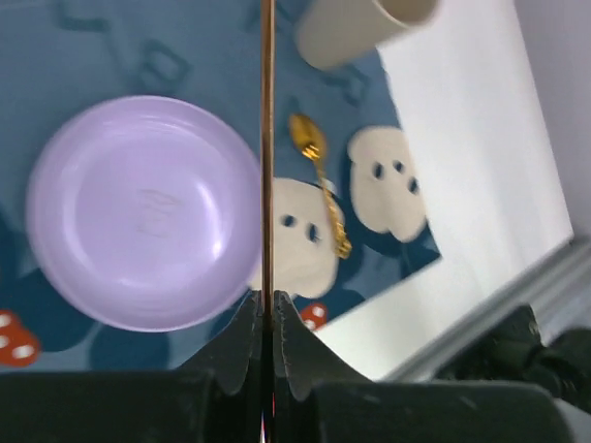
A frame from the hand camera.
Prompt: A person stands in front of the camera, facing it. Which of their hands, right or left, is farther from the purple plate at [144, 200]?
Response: left

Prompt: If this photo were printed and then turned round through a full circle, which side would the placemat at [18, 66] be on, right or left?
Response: left

